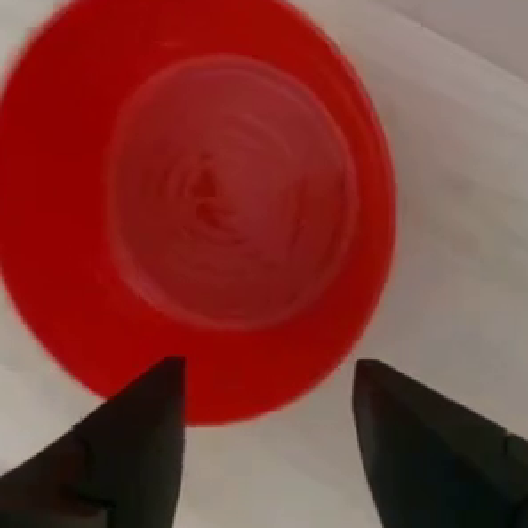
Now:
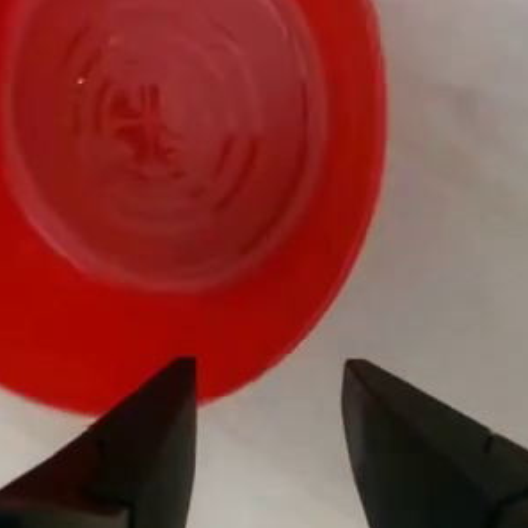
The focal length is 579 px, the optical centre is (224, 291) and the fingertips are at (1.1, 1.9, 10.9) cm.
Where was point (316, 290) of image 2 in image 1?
[343, 333]
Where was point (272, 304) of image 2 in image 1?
[311, 339]
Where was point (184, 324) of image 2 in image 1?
[235, 355]
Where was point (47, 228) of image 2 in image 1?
[137, 277]
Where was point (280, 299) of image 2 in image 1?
[317, 335]
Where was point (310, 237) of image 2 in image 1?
[342, 291]
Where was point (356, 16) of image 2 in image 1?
[370, 127]
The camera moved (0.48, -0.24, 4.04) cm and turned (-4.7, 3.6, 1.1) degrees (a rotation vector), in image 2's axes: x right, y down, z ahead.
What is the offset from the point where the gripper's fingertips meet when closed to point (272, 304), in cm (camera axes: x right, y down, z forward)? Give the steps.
Same point in image 1: (311, 339)
Lens distortion: small, but the point shifts too little to triangulate reliably
Depth ≈ 13.9 cm
Right of the camera = (x - centre x) × depth / focal length = (272 - 224) × 13.9 / 579 = 1.2 cm
Down from the camera = (y - centre y) × depth / focal length = (304 - 291) × 13.9 / 579 = 0.3 cm
Offset = (right, down, depth) - fingertips = (1.2, 0.3, 13.9) - (1.1, 1.9, 10.9) = (0.1, -1.6, 3.0) cm
Would closing now pinch that exact spot? no
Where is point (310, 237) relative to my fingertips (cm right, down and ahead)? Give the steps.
Same point in image 1: (342, 291)
Lens distortion: small
With the camera's turn undone = (342, 291) rotated by (4.7, -3.6, -1.1) degrees = (304, 242)
Shift in x = 304 - 310 = -6 px, too small to triangulate
Depth ≈ 13.9 cm
Right of the camera = (x - centre x) × depth / focal length = (310 - 224) × 13.9 / 579 = 2.1 cm
Down from the camera = (y - centre y) × depth / focal length = (237 - 291) × 13.9 / 579 = -1.3 cm
Offset = (right, down, depth) - fingertips = (2.1, -1.3, 13.9) - (1.1, 1.9, 10.9) = (1.0, -3.2, 3.0) cm
Would closing now pinch that exact spot? no
